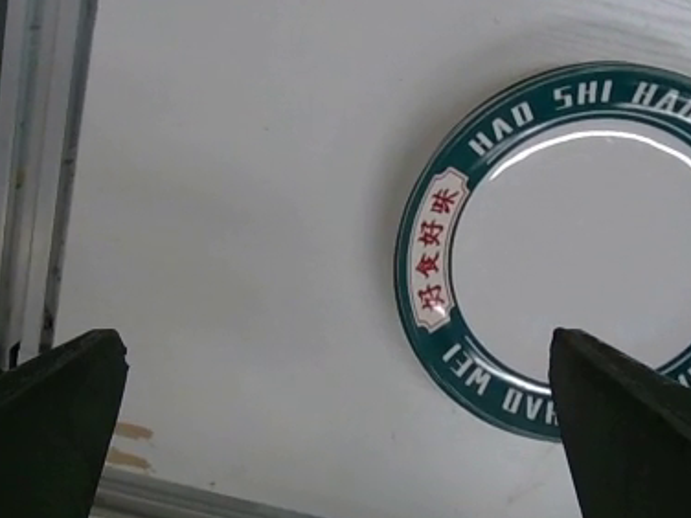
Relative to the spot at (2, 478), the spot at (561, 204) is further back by 0.228m.
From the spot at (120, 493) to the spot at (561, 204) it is 0.286m.
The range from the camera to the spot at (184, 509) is 0.406m.
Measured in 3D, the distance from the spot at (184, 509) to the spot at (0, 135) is 0.224m.
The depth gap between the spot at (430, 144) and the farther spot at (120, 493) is 0.067m.
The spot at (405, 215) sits 0.323m from the camera.
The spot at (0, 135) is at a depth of 0.363m.
